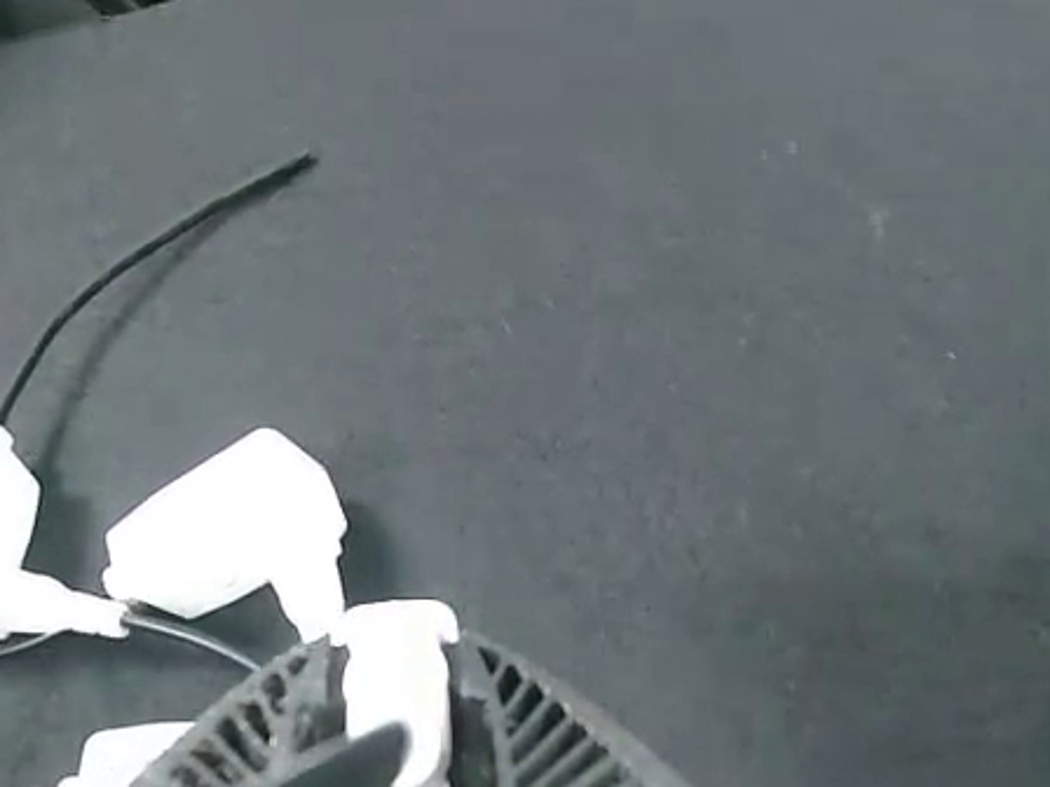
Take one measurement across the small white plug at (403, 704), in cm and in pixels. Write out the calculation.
Actual size ≈ 1.2 cm
Edge pixels: (344, 713), (449, 698)
Size in pixels = √((449 − 344)² + (713 − 698)²) = 106 px
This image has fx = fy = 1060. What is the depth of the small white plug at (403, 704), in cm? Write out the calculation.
Depth = focal length × actual size ÷ size in pixels = 1060 × 1.2 ÷ 106 = 12.0 cm
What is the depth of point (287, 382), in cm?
28.3
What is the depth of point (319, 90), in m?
0.331
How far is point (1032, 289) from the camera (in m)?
0.255
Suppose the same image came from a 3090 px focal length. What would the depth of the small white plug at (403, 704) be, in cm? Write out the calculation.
Depth = focal length × actual size ÷ size in pixels = 3090 × 1.2 ÷ 106 = 35.0 cm
